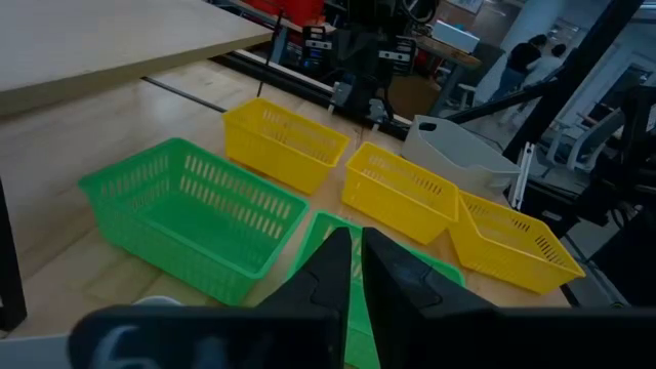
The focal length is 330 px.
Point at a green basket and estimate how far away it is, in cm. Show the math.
Pixel: (188, 210)
Edges: (155, 265), (214, 156)
Size in pixels = √((214 - 155)² + (265 - 156)²) = 124 px
Real size ≈ 11.3 cm
Distance from the camera = focal length · real size / size in pixels = 330 · 11.3 / 124 = 30.1 cm
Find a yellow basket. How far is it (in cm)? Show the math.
Pixel: (292, 152)
Edges: (224, 117), (332, 167)
Size in pixels = √((332 - 224)² + (167 - 117)²) = 119 px
Real size ≈ 14.3 cm
Distance from the camera = focal length · real size / size in pixels = 330 · 14.3 / 119 = 39.7 cm
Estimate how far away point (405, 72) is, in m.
0.53
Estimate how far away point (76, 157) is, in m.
0.32
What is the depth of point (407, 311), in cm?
6.5
